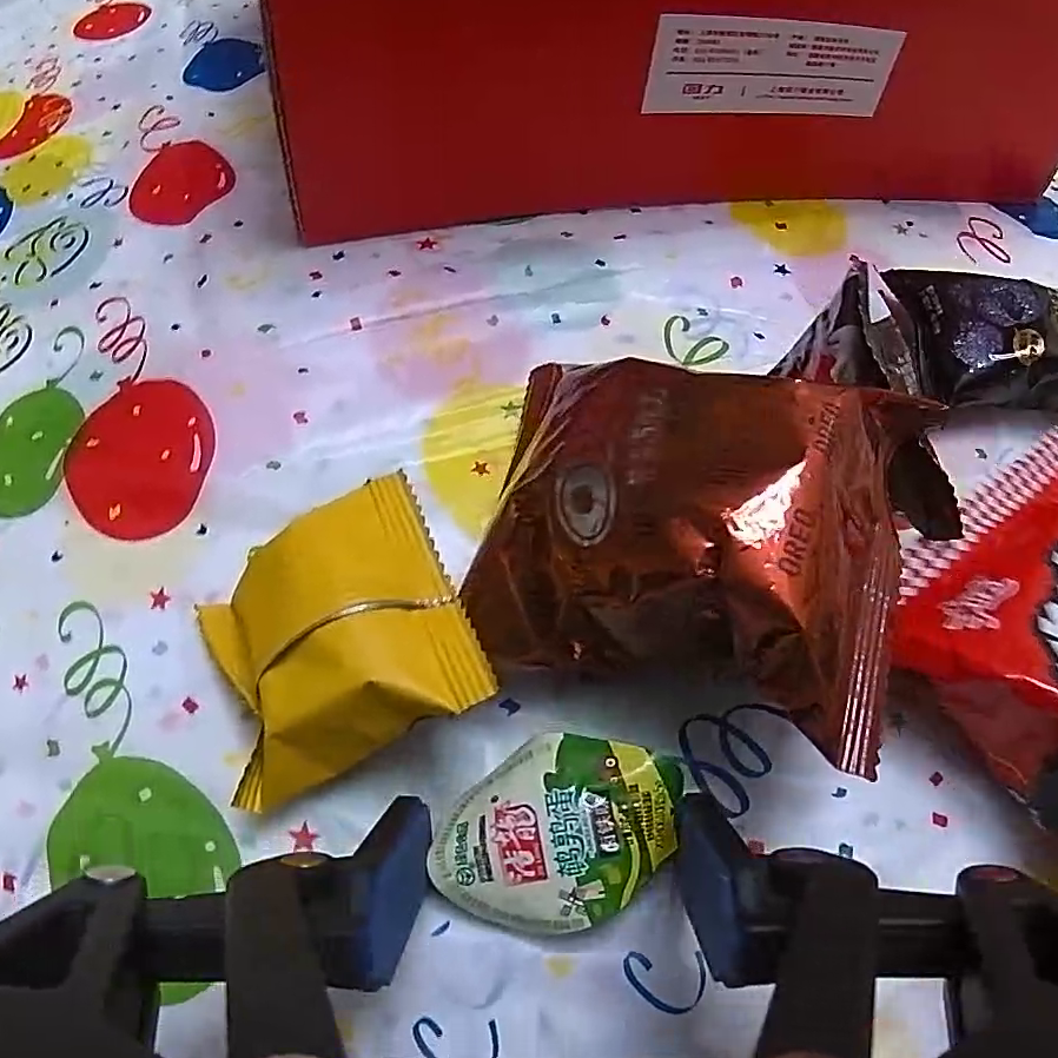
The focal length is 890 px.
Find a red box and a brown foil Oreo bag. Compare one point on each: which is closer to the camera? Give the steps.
Red box: at (473, 53), depth ≈ 19.4 cm
Brown foil Oreo bag: at (675, 516), depth ≈ 13.9 cm
Depths: 13.9 < 19.4
Closer: brown foil Oreo bag
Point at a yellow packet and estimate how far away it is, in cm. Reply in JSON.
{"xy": [341, 637], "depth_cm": 15.5}
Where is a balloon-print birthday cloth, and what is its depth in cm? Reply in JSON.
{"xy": [27, 356], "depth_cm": 21.9}
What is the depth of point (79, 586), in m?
0.187
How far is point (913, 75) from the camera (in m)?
0.223
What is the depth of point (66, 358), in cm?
21.9
